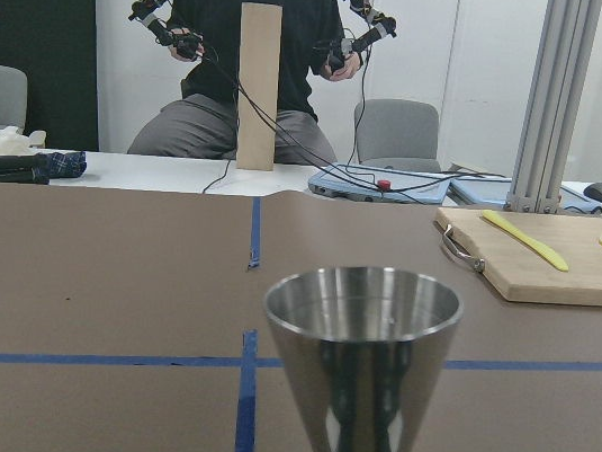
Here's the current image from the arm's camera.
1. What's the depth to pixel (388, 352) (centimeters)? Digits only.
18.2
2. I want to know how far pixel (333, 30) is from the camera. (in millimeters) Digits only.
1625
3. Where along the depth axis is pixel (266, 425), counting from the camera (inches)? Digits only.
11.8
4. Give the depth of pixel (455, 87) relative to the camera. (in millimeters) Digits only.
2601
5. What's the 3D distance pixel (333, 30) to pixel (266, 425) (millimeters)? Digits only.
1514
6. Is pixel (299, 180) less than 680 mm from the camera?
no
